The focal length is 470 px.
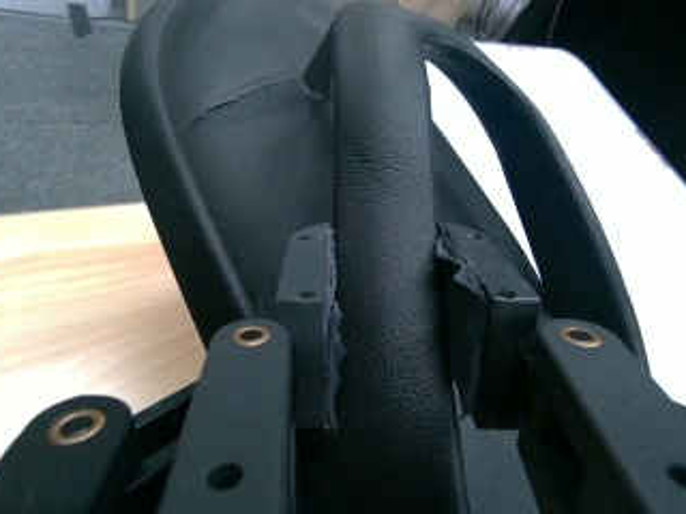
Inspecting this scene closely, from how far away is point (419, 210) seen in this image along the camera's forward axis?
4.21 inches

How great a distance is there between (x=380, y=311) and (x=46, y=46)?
146.1 centimetres

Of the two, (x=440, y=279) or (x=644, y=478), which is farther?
(x=440, y=279)

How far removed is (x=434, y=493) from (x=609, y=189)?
26.4 cm

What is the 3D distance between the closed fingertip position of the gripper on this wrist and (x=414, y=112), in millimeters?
45

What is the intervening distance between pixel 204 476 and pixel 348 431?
4.3 cm

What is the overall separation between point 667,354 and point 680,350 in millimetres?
11

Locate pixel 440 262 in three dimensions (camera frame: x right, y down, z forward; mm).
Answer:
(21, 1, 99)

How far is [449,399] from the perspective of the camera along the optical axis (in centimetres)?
9.0

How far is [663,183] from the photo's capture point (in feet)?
1.032

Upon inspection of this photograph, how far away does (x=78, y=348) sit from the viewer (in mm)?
289

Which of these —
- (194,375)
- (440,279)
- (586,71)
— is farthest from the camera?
(586,71)

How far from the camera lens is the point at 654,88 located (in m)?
1.071

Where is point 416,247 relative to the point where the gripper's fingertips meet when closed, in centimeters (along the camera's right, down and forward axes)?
(0.7, -0.4, -1.1)

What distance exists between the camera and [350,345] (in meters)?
0.093

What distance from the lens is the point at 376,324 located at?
0.309ft

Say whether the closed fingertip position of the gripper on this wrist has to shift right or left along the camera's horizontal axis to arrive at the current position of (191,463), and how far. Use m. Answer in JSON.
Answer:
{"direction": "left", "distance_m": 0.025}

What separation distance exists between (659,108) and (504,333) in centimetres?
127.1

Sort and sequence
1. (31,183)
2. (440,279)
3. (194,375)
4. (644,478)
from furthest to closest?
1. (31,183)
2. (194,375)
3. (440,279)
4. (644,478)

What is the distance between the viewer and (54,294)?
11.79 inches

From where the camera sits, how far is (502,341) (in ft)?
0.260

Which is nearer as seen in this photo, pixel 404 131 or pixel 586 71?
pixel 404 131

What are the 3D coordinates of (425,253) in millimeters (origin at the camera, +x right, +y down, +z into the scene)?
(18, -1, 100)

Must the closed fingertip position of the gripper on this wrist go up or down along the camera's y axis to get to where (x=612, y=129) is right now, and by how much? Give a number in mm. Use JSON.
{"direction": "up", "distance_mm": 92}

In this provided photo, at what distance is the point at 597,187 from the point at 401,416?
25.4cm

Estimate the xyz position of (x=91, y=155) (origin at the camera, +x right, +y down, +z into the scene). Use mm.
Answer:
(-594, -240, 1086)

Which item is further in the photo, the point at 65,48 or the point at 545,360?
the point at 65,48
